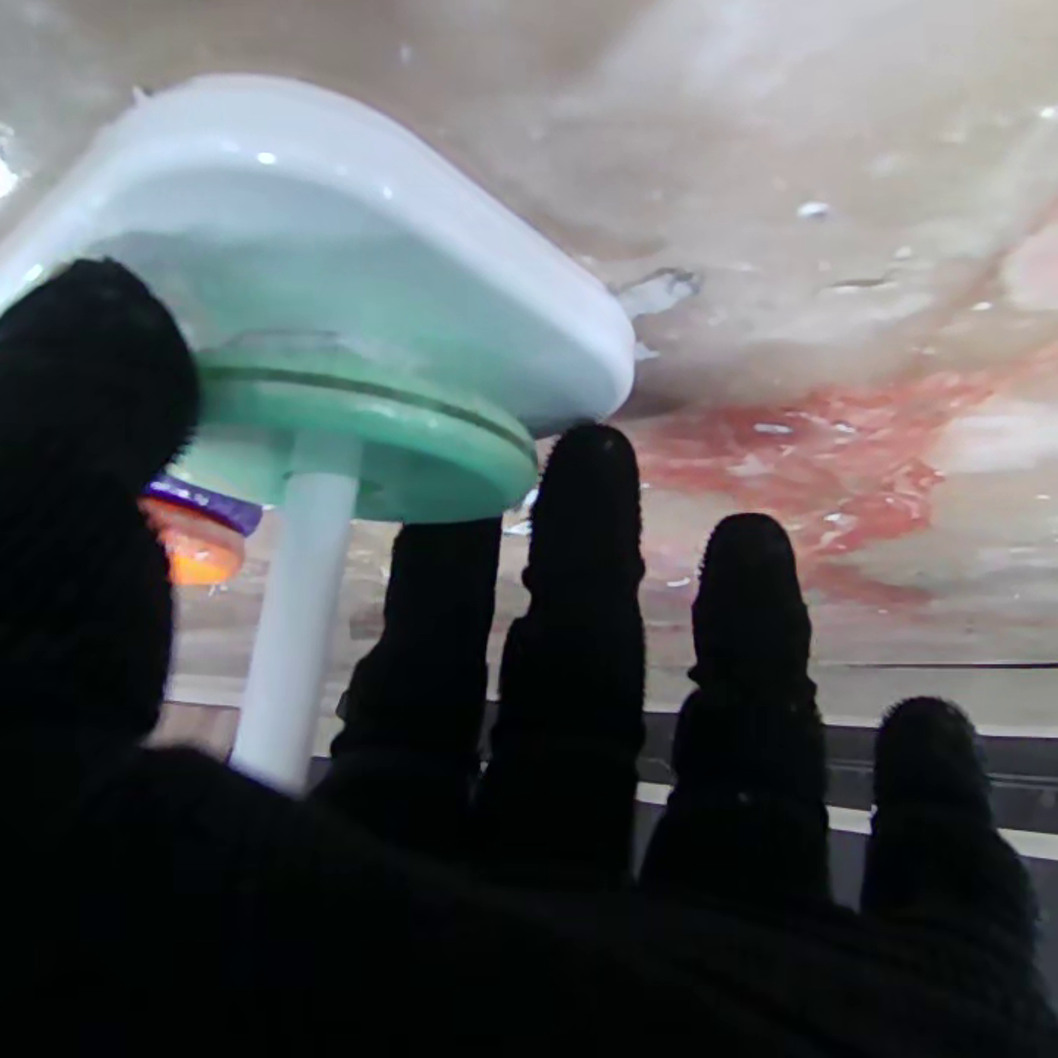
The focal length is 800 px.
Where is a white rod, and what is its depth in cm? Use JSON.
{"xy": [276, 725], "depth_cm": 11.9}
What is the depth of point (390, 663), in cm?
14.2
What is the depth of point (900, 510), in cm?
21.5
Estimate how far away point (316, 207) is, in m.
0.090
